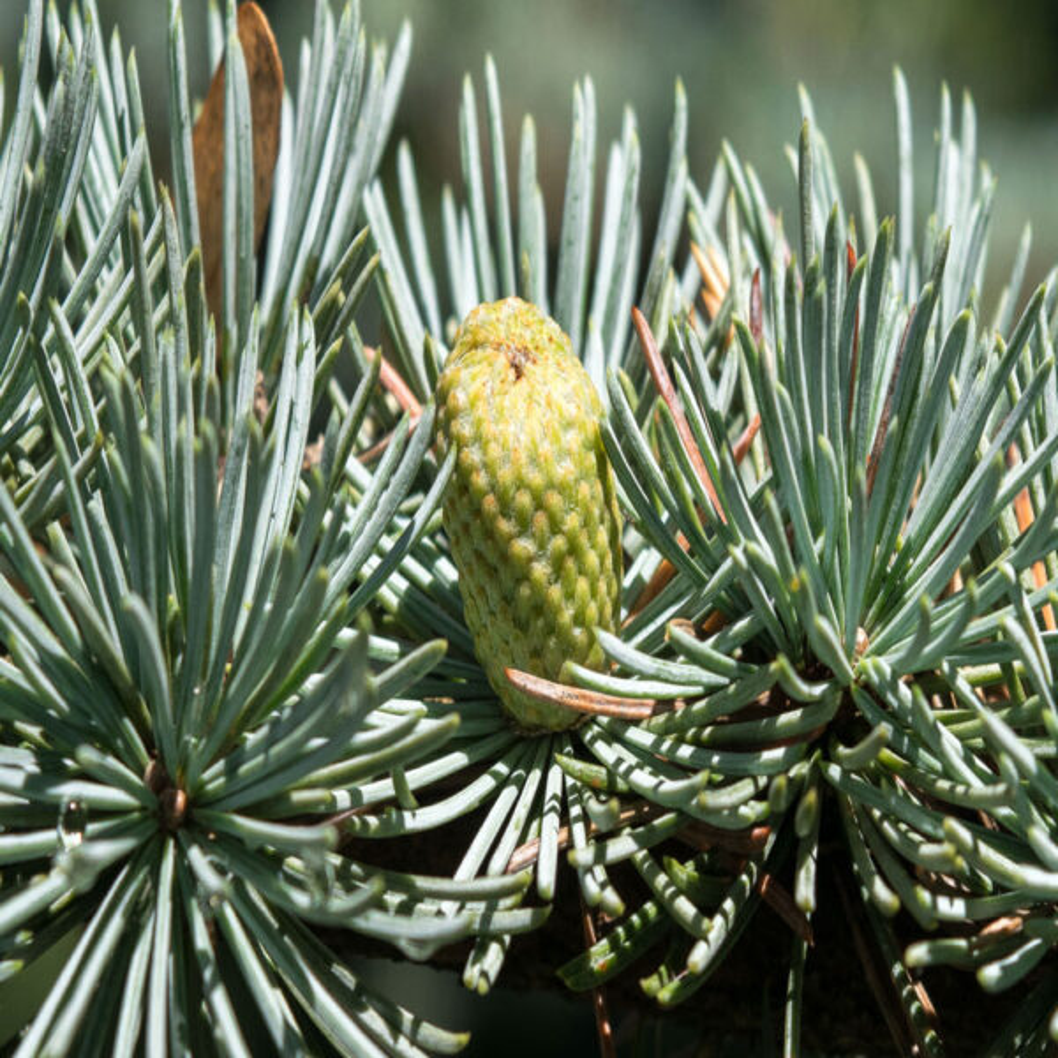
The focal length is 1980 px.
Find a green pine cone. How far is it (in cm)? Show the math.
Position in the image: (529, 503)
Edge pixels: (508, 298), (551, 729)
Apparent size = √((551 - 508)² + (729 - 298)²) = 433 px
True size ≈ 2.9 cm
Distance from the camera = focal length × true size / apparent size = 1980 × 2.9 / 433 = 13.3 cm
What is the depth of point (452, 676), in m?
0.144
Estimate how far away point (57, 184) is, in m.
0.134
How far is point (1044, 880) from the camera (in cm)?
11.8
